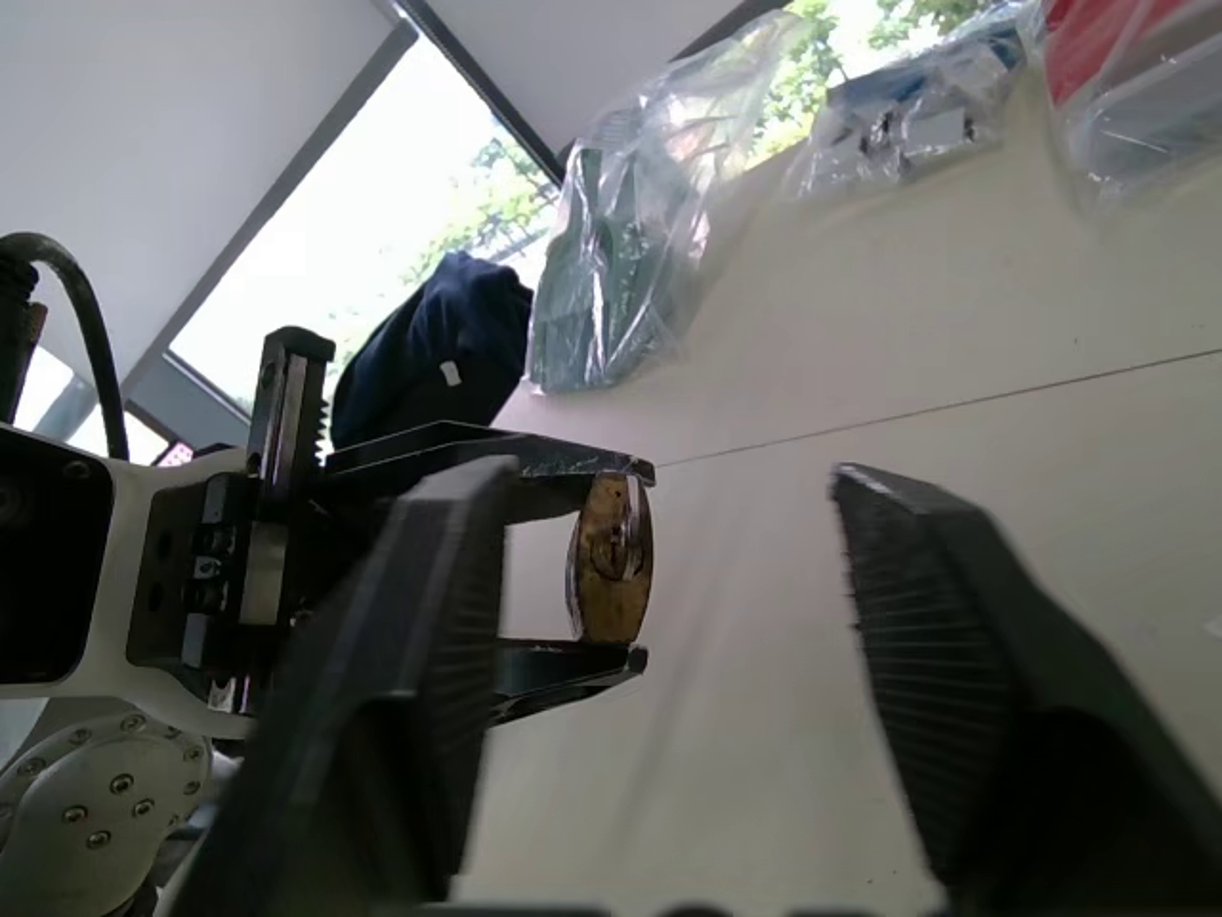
how big is the padlock lengthwise
A: 1.4cm B: 2.9cm
B

I'm curious how wide the padlock is.
1.4cm

Give me the depth of the padlock.
A: 12.7cm B: 7.1cm C: 39.9cm D: 22.5cm
A

